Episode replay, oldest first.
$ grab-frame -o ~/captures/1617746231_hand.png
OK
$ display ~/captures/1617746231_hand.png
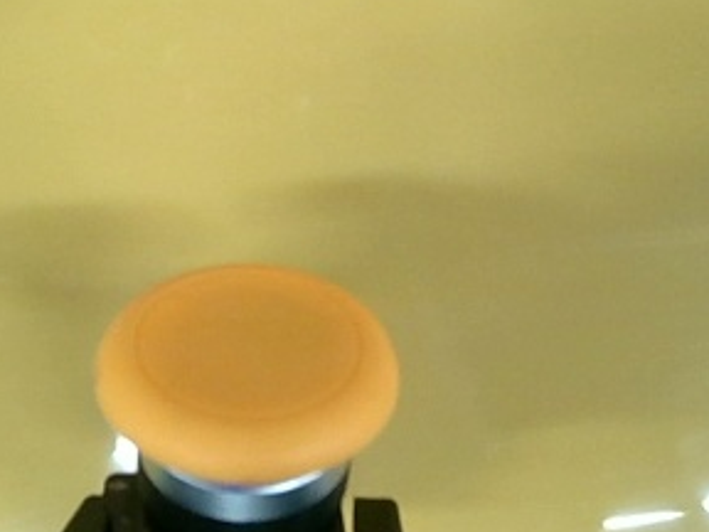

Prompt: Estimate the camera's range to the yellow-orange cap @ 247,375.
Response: around 127 millimetres

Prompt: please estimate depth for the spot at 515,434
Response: around 215 millimetres

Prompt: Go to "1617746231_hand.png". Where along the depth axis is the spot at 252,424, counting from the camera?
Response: around 121 millimetres

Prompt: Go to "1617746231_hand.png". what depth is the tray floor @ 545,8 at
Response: around 164 millimetres

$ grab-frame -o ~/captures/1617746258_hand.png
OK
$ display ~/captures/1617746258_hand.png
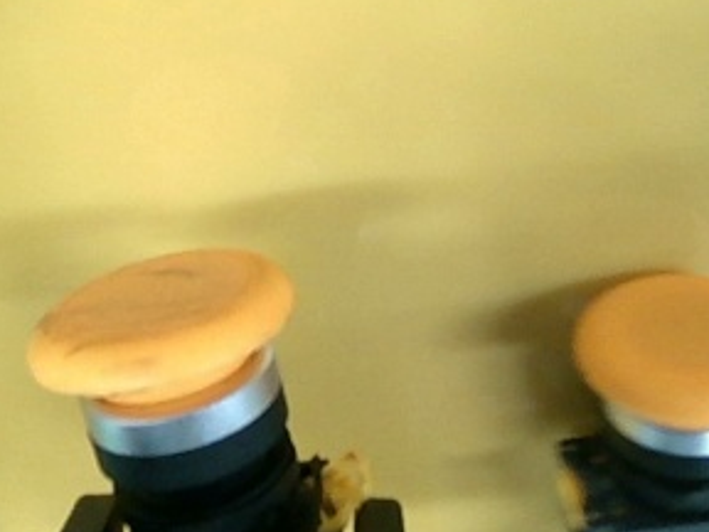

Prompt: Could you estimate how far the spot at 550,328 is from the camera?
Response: around 205 millimetres

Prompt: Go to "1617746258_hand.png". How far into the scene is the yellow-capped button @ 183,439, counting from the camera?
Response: around 138 millimetres

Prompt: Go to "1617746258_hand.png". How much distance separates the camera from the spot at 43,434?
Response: around 209 millimetres

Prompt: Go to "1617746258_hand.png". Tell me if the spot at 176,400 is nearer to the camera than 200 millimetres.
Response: yes

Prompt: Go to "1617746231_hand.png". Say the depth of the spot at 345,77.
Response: around 167 millimetres

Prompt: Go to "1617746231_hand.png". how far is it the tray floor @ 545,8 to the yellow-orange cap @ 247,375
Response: around 84 millimetres

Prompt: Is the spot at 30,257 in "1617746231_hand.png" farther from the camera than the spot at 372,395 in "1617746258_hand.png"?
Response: no

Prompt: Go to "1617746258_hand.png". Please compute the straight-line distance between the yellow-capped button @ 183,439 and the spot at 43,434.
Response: around 84 millimetres

